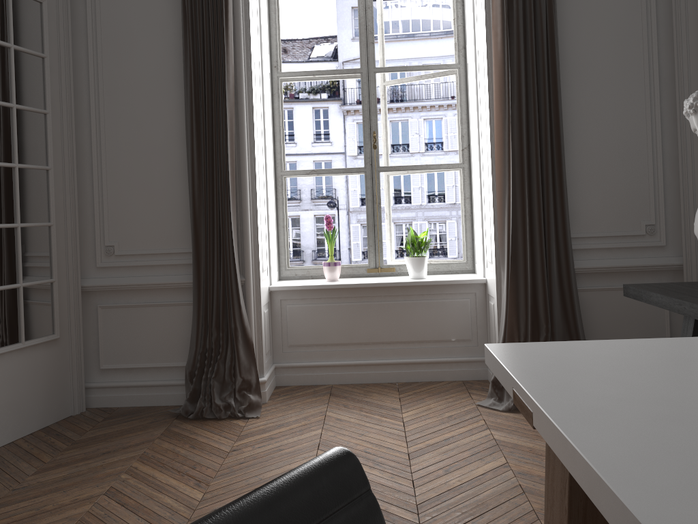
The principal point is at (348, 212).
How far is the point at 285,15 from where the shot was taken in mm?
7302

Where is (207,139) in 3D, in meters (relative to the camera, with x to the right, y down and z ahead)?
(-0.88, -0.46, 3.74)

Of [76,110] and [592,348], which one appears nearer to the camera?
[592,348]

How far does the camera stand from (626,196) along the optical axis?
3738mm

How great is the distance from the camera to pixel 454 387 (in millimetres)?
3940

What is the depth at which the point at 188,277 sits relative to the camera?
3811 mm

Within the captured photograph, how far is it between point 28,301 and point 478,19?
128 inches

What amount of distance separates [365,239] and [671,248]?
4.04 metres

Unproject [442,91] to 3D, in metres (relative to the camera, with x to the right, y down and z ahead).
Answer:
(1.12, -1.46, 7.28)

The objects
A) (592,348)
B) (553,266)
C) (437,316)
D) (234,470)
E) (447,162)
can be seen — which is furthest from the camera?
(447,162)

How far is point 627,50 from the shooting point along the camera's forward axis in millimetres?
3740

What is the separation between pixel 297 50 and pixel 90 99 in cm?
383

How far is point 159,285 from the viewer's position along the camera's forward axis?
3.79m

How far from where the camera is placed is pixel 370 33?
4453 millimetres

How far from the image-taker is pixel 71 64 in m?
3.76

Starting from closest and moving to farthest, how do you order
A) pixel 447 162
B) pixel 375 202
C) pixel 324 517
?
pixel 324 517, pixel 375 202, pixel 447 162

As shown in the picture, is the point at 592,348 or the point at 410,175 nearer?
the point at 592,348

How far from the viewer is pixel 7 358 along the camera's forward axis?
326 centimetres

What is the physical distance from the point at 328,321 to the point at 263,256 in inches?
25.9

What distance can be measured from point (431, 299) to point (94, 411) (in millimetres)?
2274

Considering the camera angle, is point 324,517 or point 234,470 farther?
point 234,470

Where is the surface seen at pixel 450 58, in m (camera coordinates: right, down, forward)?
(1.23, -1.86, 7.26)

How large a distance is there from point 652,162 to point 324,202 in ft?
13.8
